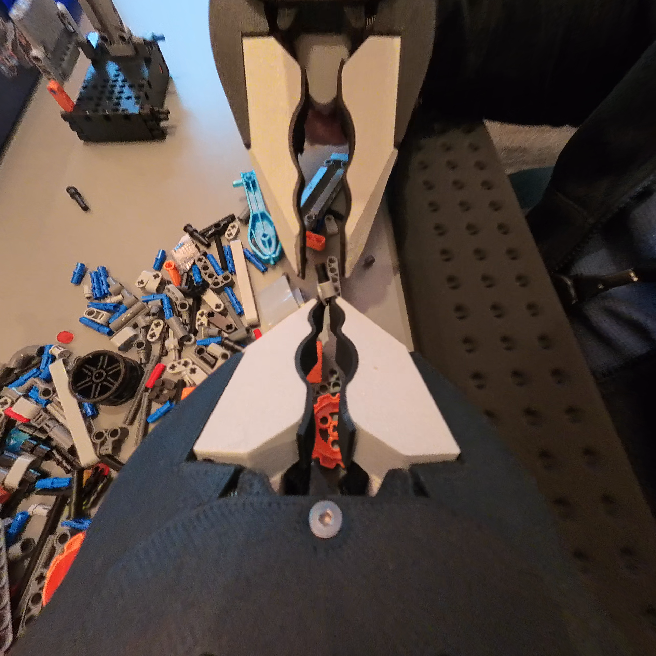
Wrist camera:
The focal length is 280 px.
[request] Depth comparison between the black studded panel at (497, 319) and the grey table at (142, 184): which is farther?
[reply] The grey table.
[request] i need the depth for the black built block at (117, 99)
Report lengths in centimetres.
[reply] Around 23.8 centimetres.
[request] The spot at pixel (517, 193) — depth in centimetres?
[reply] Around 35.3 centimetres.
[request] is the black wheel at (103, 378) more distant from the lens than the small grey connector at (329, 288)
[reply] Yes.
[request] Judging from the image, how far is the black wheel at (103, 378) from the small grey connector at (329, 288) in centimetres?
[reply] Around 14.1 centimetres.
[request] Which has more distance from the camera: the spot at pixel (46, 434) or the spot at pixel (274, 132)?
[reply] The spot at pixel (46, 434).
